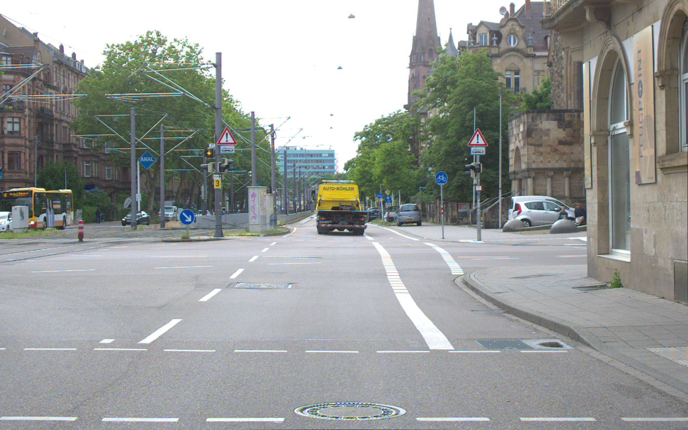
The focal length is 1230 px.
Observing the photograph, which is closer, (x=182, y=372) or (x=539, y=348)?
(x=182, y=372)

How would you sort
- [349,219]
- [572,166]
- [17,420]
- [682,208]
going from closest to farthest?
[17,420]
[682,208]
[349,219]
[572,166]

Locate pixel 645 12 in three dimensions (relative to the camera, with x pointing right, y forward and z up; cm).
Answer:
(451, 1824, 292)

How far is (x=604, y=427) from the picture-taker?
8.17 metres

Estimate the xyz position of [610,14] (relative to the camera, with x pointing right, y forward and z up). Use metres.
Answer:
(4.31, 19.74, 3.13)

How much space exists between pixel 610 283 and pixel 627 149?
231 cm

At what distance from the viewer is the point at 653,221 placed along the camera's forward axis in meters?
18.0

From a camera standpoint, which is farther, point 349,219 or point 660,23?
point 349,219

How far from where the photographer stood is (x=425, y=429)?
799 cm

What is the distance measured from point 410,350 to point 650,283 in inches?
269

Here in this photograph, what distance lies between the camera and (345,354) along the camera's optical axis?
12111 mm

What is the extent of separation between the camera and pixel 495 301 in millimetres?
20186

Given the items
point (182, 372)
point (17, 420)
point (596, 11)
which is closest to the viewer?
point (17, 420)

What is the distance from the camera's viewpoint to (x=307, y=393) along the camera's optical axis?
9558 mm

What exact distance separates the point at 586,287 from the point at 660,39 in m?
4.82

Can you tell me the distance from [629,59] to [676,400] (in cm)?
1200

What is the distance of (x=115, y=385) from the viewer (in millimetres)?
9810

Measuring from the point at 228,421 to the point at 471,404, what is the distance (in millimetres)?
1889

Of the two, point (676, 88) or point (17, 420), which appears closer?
point (17, 420)

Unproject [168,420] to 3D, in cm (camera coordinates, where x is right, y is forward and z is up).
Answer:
(-118, 832, -141)

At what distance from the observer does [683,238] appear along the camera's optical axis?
53.7ft

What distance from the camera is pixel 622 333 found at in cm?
1334

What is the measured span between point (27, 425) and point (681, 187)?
1084cm
